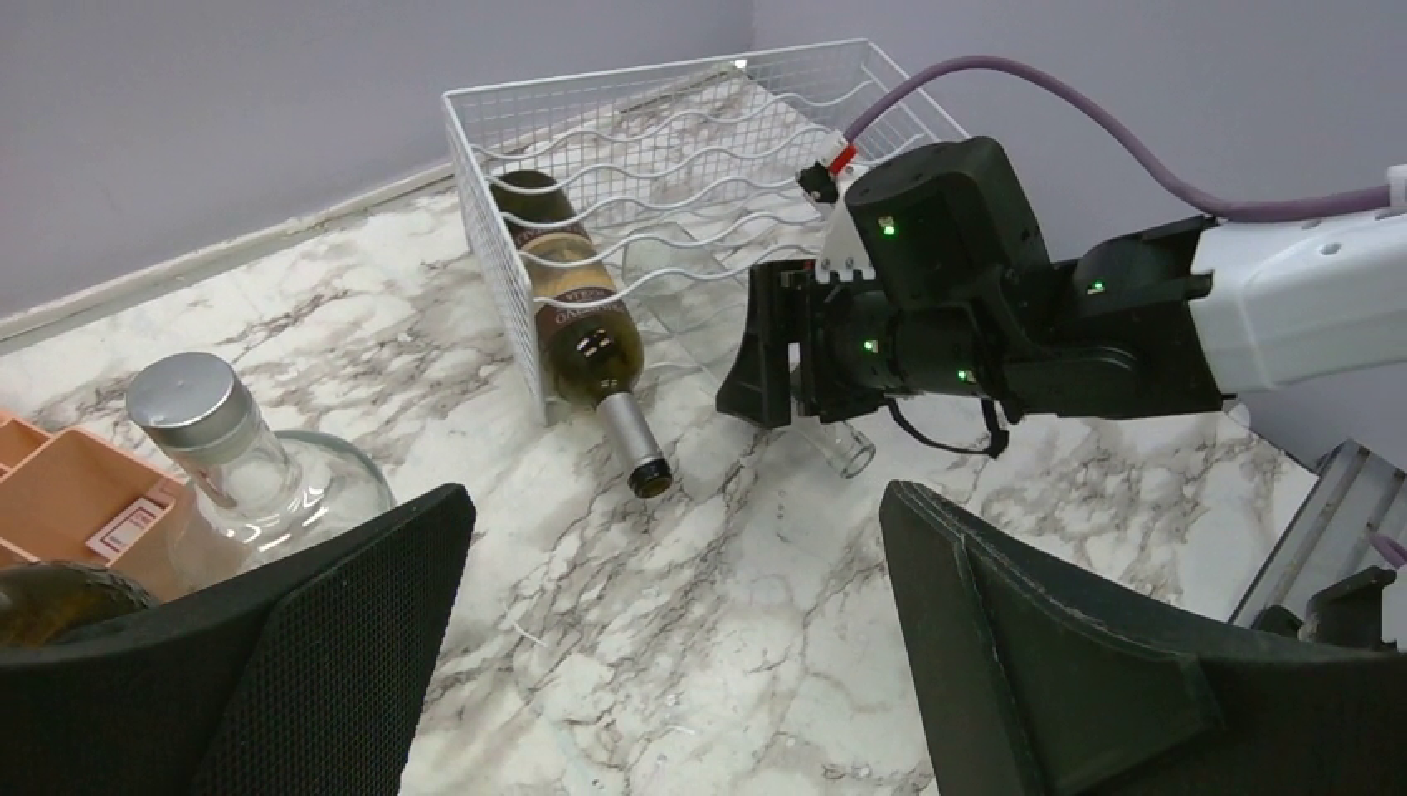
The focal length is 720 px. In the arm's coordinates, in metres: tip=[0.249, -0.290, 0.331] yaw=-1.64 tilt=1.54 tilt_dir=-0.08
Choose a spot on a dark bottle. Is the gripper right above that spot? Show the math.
Dark bottle: at (60, 596)
Spot straight below the gripper: (619, 795)
Error right in the image: about -0.184 m
Error up in the image: about 0.016 m
Image right, in the arm's axes = (cos(yaw), sin(yaw)) = (cos(-1.64), sin(-1.64)) = (-0.069, -0.998)
Image up, in the arm's axes = (-sin(yaw), cos(yaw)) = (0.998, -0.069)
Move = error right * image right + error up * image up = -0.184 * (-0.069, -0.998) + 0.016 * (0.998, -0.069) = (0.029, 0.183) m
Target = tip + move = (0.249, -0.290) + (0.029, 0.183) = (0.278, -0.107) m
Length of the move = sqrt(0.029^2 + 0.183^2) = 0.185 m
Lined up (within 0.02 m)? 0.185 >= 0.02, so no
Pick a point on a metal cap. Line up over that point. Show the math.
Metal cap: at (193, 407)
Spot straight below the gripper: (619, 795)
Error right in the image: about -0.157 m
Error up in the image: about 0.073 m
Image right, in the arm's axes = (cos(yaw), sin(yaw)) = (cos(-1.64), sin(-1.64)) = (-0.069, -0.998)
Image up, in the arm's axes = (-sin(yaw), cos(yaw)) = (0.998, -0.069)
Move = error right * image right + error up * image up = -0.157 * (-0.069, -0.998) + 0.073 * (0.998, -0.069) = (0.084, 0.152) m
Target = tip + move = (0.249, -0.290) + (0.084, 0.152) = (0.333, -0.138) m
Length of the move = sqrt(0.084^2 + 0.152^2) = 0.174 m
Lined up before the move (within 0.02 m)? 0.174 >= 0.02, so no
